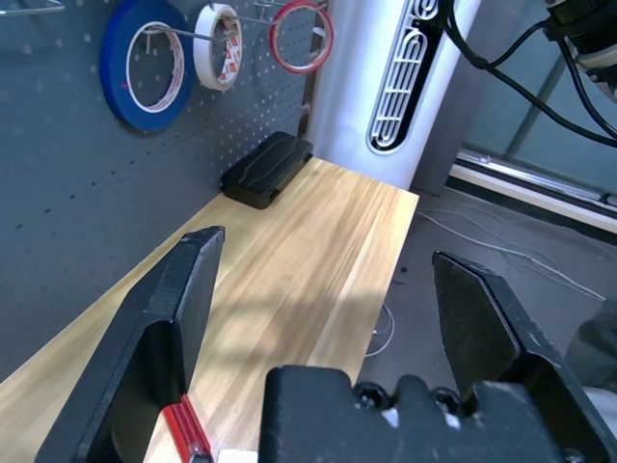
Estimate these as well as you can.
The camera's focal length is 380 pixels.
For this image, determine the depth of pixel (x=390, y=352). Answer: approximately 113.0 centimetres
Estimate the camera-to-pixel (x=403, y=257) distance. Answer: approximately 147.9 centimetres
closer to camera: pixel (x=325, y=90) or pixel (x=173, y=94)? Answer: pixel (x=173, y=94)
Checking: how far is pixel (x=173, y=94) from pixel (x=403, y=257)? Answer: approximately 123.1 centimetres
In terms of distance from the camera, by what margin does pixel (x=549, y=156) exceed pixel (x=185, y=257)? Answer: approximately 184.5 centimetres
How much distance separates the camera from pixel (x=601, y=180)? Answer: approximately 193.0 centimetres
